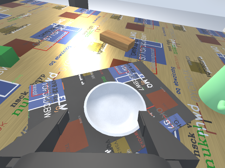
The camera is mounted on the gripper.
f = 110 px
Compute the depth of the book at (78, 124) in camera coordinates.
A) 46 mm
B) 80 mm
C) 26 mm
D) 140 mm
D
Depth reading at the block at (8, 57)?
A) 215 mm
B) 113 mm
A
What's the distance to the bowl at (113, 108) from the camera position?
A) 320 mm
B) 156 mm
B
which is deeper the spot at (6, 66) or the spot at (79, 118)
A) the spot at (6, 66)
B) the spot at (79, 118)
A
Give the 3D distance separating the bowl at (113, 108) and the block at (8, 57).
A) 404 mm
B) 77 mm
C) 233 mm
D) 134 mm
C
How far away from the viewer does the spot at (123, 39) sit?
A) 208 mm
B) 302 mm
B
Which object lies further away from the lens, the spot at (169, 80) or the spot at (73, 84)?
A) the spot at (73, 84)
B) the spot at (169, 80)
B
